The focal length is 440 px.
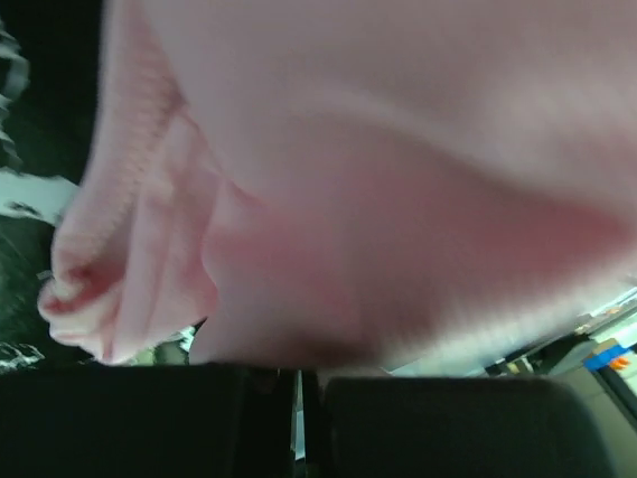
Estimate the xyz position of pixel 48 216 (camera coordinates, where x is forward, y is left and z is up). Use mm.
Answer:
(101, 64, 5)

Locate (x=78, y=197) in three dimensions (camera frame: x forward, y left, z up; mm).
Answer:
(97, 54, 9)

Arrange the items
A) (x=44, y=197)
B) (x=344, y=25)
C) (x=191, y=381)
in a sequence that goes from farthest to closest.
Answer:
(x=44, y=197) > (x=344, y=25) > (x=191, y=381)

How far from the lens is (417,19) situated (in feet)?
0.22

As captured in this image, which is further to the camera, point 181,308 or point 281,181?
point 181,308

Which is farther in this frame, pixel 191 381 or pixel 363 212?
pixel 363 212

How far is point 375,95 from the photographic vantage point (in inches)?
2.86

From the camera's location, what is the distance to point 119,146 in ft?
0.28

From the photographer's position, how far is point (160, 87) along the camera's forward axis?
7.5cm

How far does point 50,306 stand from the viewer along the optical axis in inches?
4.69

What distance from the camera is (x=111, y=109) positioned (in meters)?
0.08

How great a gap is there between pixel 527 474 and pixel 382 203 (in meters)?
0.05

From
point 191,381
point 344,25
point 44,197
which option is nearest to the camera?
point 191,381

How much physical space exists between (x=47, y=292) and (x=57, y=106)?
6.2 centimetres

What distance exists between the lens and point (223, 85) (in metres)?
0.07

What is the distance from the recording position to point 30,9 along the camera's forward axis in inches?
2.61

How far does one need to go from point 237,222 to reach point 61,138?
1.59 inches

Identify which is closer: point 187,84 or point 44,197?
point 187,84

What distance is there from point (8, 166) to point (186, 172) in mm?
37

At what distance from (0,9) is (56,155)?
0.03 metres

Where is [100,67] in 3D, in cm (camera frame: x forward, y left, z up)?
(7.8, 4.0, 3.1)

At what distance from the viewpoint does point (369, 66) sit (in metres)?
0.07

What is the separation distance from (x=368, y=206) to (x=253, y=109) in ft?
0.09
